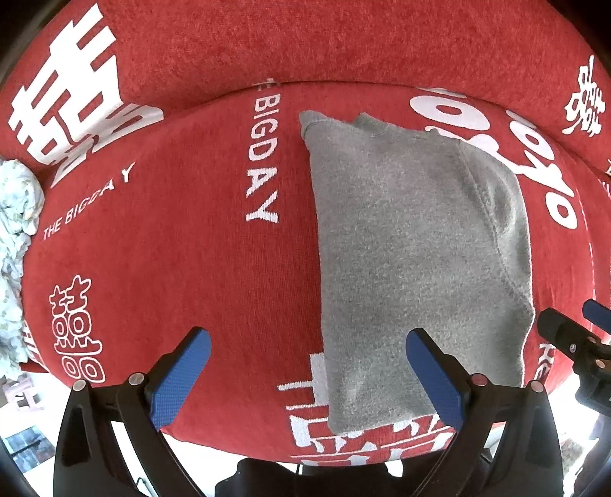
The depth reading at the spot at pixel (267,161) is 23.6 cm.
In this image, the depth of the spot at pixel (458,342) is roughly 14.7 cm.
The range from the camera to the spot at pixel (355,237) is 15.5 cm.
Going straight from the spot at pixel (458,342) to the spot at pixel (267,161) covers 24.9 cm.
